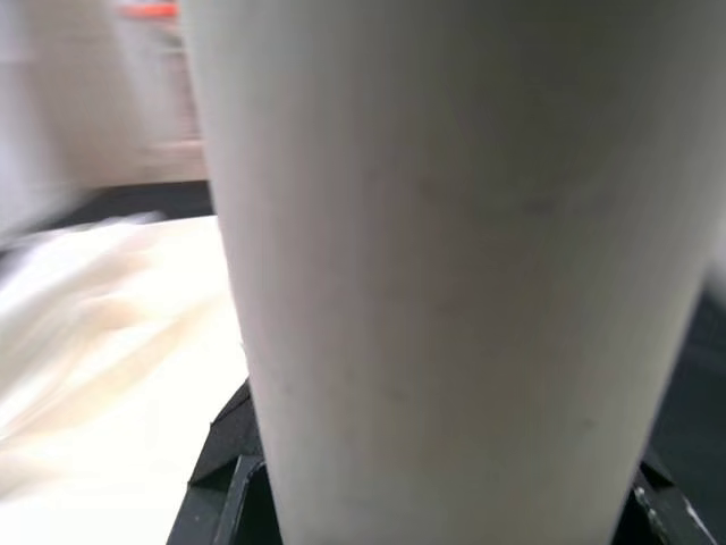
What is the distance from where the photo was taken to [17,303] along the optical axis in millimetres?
364

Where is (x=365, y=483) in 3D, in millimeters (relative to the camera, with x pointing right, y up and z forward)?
(0, -27, 57)

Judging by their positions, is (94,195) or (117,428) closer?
(117,428)

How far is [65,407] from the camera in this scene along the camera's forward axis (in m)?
0.30

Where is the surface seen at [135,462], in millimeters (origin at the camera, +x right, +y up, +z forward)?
(-129, -110, 255)

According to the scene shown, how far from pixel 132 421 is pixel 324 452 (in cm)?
27.1

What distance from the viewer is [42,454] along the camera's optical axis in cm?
27.2

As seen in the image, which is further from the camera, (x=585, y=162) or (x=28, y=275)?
(x=28, y=275)

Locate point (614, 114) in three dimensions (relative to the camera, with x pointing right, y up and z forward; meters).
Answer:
(0.021, 0.013, 0.038)

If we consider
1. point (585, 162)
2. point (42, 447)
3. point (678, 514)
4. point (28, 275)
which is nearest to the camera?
point (585, 162)

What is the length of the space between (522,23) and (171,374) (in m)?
0.33

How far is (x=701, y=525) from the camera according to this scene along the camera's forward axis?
6.0cm

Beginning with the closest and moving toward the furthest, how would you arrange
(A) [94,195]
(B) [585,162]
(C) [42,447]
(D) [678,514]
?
(B) [585,162], (D) [678,514], (C) [42,447], (A) [94,195]

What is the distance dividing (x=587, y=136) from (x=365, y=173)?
0.062 feet

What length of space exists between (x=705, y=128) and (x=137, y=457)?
0.29 m

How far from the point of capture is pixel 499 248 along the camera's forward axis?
0.04 meters

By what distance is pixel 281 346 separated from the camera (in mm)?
54

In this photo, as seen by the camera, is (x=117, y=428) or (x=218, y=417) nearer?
(x=218, y=417)

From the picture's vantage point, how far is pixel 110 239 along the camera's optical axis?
0.47 m

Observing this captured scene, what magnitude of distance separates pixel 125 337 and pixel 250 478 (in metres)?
0.33

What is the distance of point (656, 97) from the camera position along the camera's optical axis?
3.8 centimetres

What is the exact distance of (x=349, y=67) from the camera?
0.125 feet

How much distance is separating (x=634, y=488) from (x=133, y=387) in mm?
312
